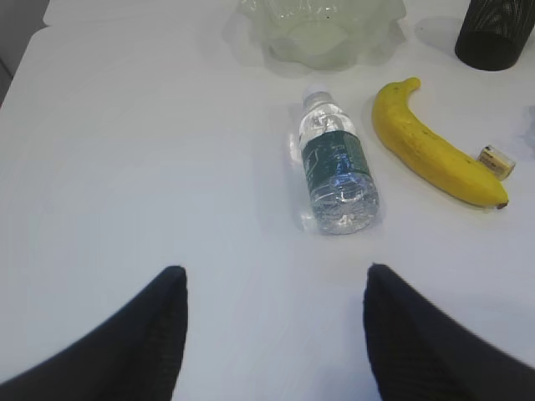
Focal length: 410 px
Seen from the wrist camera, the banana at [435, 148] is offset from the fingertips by 16 cm to the right.
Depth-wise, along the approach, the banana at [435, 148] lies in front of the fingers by 29 cm.
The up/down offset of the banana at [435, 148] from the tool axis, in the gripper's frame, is 4 cm down.
